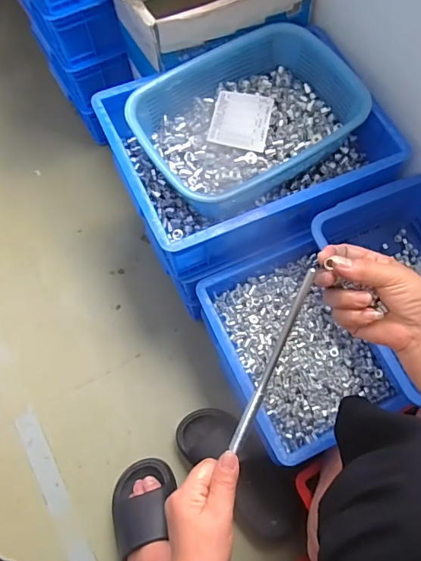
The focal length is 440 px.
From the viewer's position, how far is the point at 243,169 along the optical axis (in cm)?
67.2

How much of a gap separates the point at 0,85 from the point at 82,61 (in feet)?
1.224

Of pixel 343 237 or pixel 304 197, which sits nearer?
pixel 304 197

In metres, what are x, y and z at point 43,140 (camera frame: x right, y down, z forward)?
(-0.385, -0.323, 1.085)

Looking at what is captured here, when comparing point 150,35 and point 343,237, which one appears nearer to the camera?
point 150,35

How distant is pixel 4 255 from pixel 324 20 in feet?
2.484

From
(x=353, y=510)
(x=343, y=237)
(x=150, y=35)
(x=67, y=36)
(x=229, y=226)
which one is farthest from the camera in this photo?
(x=67, y=36)

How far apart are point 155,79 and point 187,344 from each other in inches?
17.94

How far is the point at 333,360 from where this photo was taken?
2.104 feet

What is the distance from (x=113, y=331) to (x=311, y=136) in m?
0.514

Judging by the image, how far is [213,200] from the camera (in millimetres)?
638

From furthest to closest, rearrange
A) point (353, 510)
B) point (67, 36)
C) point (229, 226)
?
point (67, 36), point (229, 226), point (353, 510)

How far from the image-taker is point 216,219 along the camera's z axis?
69.6 centimetres

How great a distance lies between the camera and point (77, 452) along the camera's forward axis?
0.785 m

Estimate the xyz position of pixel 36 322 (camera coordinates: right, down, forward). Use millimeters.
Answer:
(-342, 87, 898)

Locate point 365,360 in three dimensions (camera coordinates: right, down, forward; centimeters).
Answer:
(23.8, 12.4, 64.2)

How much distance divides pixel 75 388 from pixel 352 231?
0.582m

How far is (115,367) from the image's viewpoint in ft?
2.772

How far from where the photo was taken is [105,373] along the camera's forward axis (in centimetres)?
84.3

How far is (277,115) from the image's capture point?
0.726m

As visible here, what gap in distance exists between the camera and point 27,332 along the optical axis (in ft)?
2.918

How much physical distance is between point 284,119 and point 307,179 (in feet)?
0.351

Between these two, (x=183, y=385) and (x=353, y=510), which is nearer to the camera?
(x=353, y=510)
